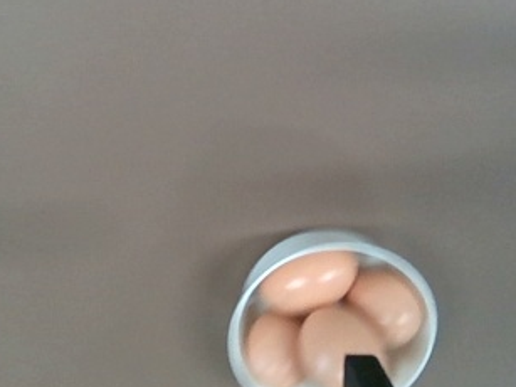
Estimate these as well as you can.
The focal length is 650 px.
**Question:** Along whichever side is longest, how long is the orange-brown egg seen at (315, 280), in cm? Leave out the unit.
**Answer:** 5.9

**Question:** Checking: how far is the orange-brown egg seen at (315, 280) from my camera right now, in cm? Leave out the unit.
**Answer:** 37.5

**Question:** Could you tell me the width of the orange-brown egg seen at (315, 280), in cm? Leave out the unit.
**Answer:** 3.0

